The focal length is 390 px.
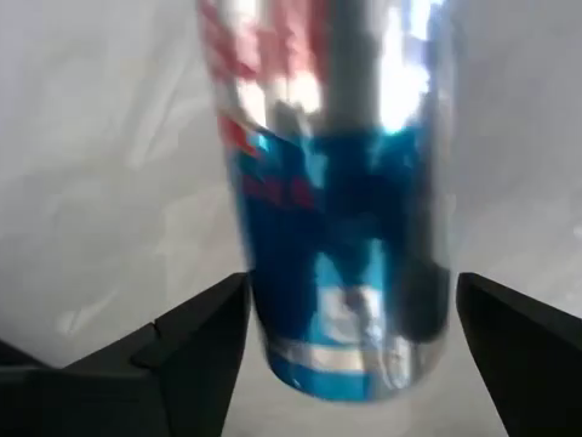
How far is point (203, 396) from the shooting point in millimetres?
75

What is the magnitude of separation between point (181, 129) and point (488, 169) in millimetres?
105

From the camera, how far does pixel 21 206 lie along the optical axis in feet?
0.488

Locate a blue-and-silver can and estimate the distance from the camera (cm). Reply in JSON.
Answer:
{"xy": [338, 196], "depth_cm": 8.9}

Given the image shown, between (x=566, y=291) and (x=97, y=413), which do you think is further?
(x=566, y=291)

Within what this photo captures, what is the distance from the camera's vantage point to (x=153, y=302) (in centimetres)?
16.2

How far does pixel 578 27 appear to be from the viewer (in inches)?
4.40

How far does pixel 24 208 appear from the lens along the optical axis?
0.149 m

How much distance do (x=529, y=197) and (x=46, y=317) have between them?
0.195m

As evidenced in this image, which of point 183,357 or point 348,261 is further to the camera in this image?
point 348,261

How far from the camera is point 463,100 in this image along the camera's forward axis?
4.82 inches

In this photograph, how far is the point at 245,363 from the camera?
0.171 metres

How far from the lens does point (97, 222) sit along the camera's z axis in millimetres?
149

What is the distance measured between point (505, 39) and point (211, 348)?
0.119 meters

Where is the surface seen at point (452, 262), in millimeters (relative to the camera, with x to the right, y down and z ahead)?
(62, 17, 145)

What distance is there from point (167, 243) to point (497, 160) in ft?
0.400

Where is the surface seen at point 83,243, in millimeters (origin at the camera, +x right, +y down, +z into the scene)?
(-78, 9, 153)

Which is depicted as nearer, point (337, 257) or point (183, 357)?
point (183, 357)
